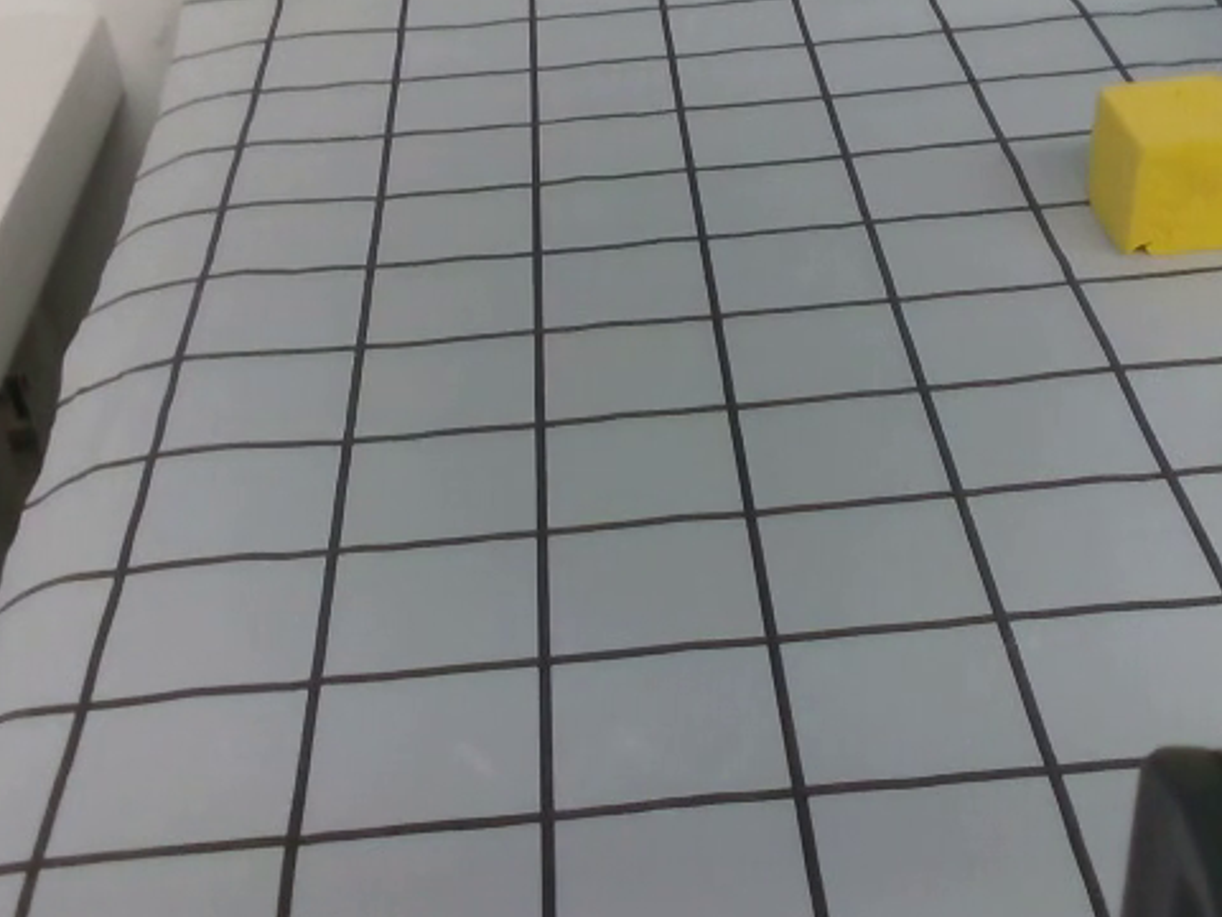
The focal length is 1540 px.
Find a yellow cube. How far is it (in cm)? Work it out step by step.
Location: (1179, 143)
Opposite edges: (1179, 80), (1179, 250)
Apparent span = 250 - 80 = 170 px
Physical span ≈ 5.0 cm
Depth = focal length * physical span / apparent span = 1540 * 5.0 / 170 = 45.3 cm
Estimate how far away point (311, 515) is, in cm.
39.9
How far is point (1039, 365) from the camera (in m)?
0.430
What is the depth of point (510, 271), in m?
0.486
